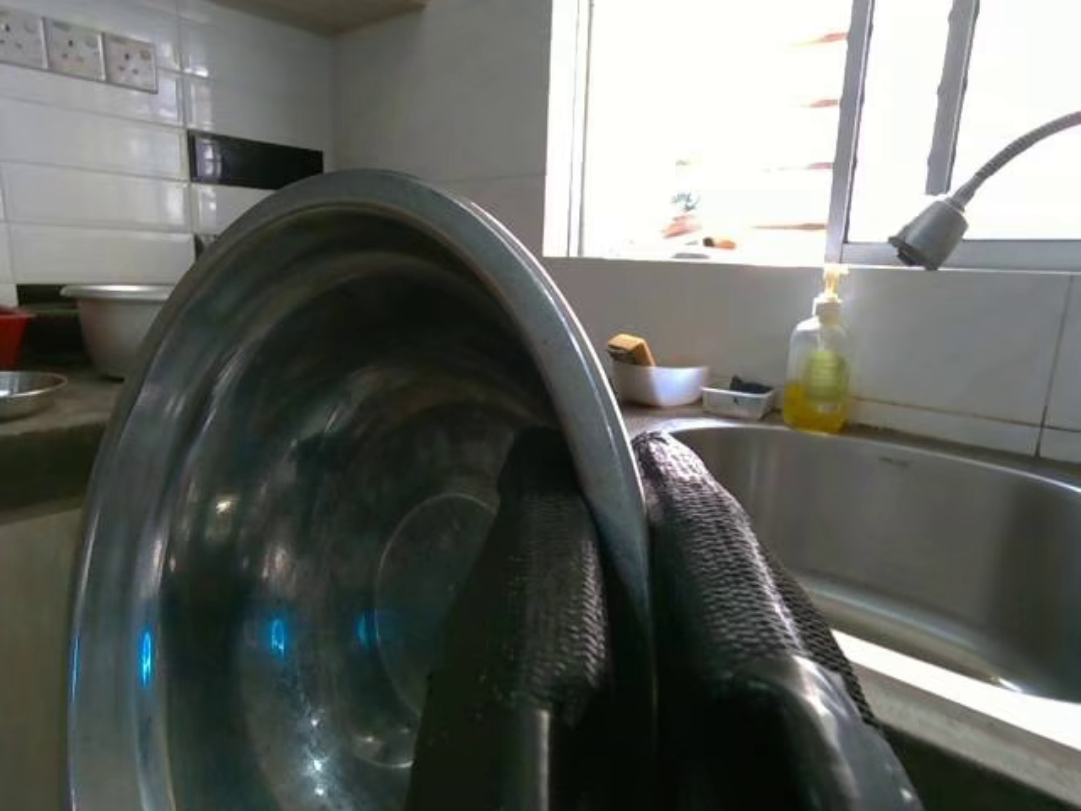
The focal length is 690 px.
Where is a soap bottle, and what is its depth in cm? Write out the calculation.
Pixel: (820, 347)
Endpoints: (814, 429), (820, 294)
Apparent size = √((820 - 814)² + (429 - 294)²) = 135 px
Actual size ≈ 15.8 cm
Depth = focal length × actual size / apparent size = 690 × 15.8 / 135 = 80.8 cm
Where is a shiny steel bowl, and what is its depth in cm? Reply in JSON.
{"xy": [291, 506], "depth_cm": 16.9}
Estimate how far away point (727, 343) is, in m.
0.94
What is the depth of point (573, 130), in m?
1.15
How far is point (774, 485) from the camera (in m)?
0.82
